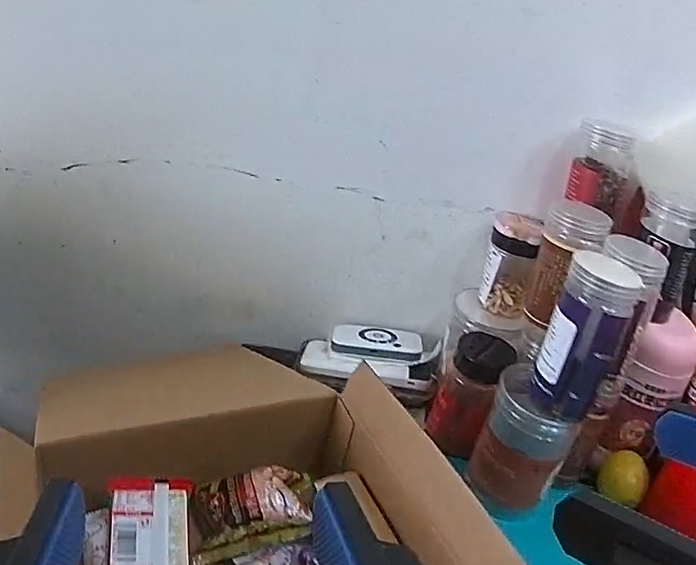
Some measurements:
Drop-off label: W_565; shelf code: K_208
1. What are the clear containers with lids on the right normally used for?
Storing food or dry goods
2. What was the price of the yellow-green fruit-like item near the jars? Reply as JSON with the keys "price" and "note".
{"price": null, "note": "The price can't be told from the photo."}
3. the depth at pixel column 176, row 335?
67.1 centimeters
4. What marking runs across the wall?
A broken, dark, slightly curved line runs across the pale wall.
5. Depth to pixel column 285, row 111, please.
54.8 centimeters
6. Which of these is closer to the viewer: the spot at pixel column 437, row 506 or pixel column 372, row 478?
The spot at pixel column 437, row 506
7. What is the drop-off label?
W_565
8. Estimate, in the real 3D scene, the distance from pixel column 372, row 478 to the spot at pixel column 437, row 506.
7.5 centimeters
